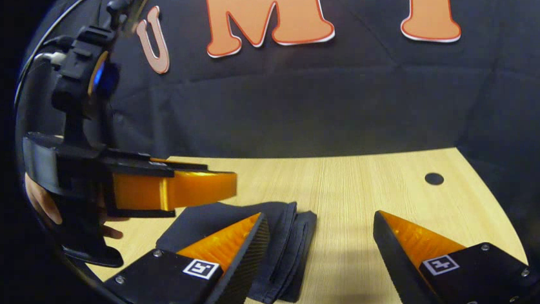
The z-distance from the camera to the wooden table @ (352, 196) is 44.8 centimeters.
Seen from the camera, the spot at pixel (282, 82) lies at a depth of 50.2 centimeters.
Straight-line distance, the spot at pixel (450, 86) to the wooden table @ (352, 196): 40.3 centimeters.
The spot at pixel (306, 248) sits 34.8 centimeters from the camera.
